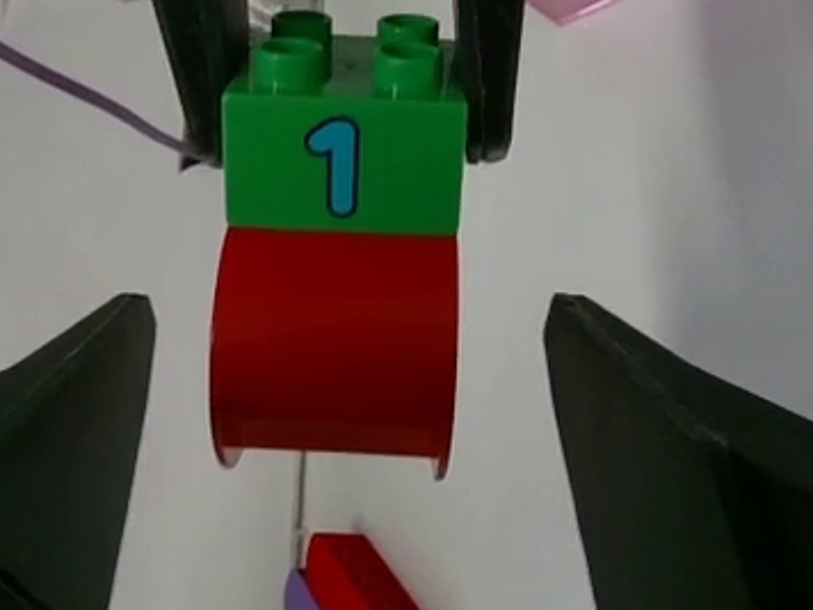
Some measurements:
If the two objects were actually the same size, which would look bigger in the image, the red lego at 359,595 or the block at 343,126?
the block
In a nearest-first ordering of the red lego at 359,595 and the block at 343,126 by distance from the camera, would placing the block at 343,126 first be wrong or correct?
correct
